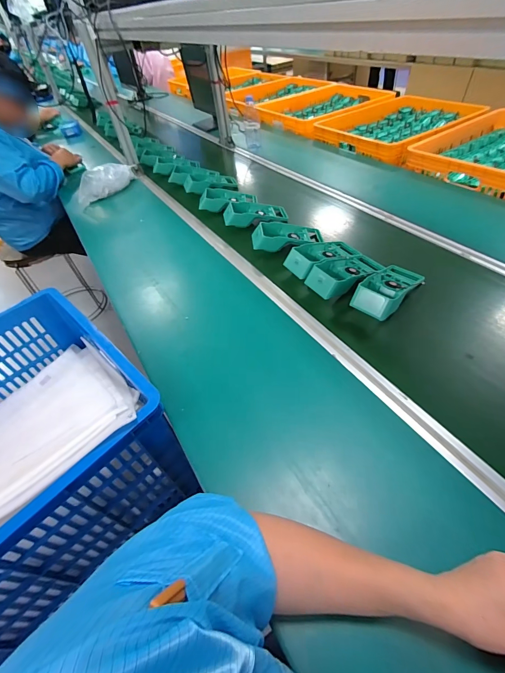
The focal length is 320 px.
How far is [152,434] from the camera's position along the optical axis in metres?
0.568

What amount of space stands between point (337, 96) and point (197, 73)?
37.19 inches

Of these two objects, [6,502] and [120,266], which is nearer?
[6,502]

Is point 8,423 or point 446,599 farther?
point 8,423

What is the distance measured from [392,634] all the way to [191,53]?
2.390m

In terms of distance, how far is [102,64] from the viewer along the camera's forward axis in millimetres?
1088

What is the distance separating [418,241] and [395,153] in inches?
24.73

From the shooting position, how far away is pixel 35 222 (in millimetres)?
1467

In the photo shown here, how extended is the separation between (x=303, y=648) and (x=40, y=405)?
0.615 m

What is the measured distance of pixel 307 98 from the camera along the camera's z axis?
2039 mm

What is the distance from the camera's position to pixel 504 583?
32.0 cm

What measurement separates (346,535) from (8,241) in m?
1.806

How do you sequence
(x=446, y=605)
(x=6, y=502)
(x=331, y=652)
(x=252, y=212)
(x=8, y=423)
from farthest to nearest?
(x=252, y=212), (x=8, y=423), (x=6, y=502), (x=331, y=652), (x=446, y=605)

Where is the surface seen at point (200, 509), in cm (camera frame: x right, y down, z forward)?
(-5.2, 17.7, 35.4)

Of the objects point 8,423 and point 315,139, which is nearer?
point 8,423

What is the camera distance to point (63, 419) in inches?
22.70

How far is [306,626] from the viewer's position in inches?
15.05

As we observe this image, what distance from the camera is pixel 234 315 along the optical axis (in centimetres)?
72.0

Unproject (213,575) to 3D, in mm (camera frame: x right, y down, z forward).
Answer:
(-28, 180, 263)

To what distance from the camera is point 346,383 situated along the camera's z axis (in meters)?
0.572

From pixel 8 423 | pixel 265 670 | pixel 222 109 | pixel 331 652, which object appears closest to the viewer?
pixel 265 670

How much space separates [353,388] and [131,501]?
466 mm

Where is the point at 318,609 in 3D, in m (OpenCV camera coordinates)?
(0.069, 0.274, 0.350)
